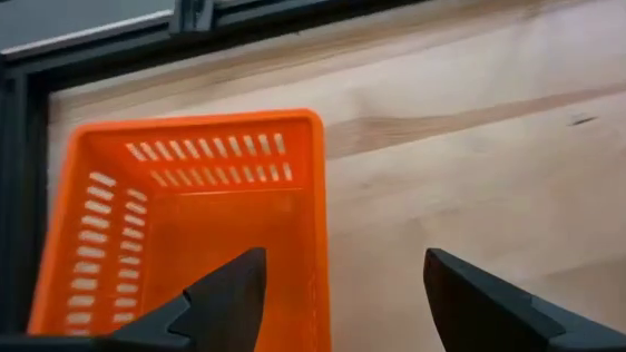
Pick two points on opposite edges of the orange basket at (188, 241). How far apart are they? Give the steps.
Actual size ≈ 11.3 cm
Edge pixels: (43, 261), (328, 254)
Size in the image = √((328 - 43)² + (261 - 254)²) = 285 px
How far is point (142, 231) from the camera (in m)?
0.198
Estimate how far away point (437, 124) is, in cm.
21.0
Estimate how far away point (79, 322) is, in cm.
15.3
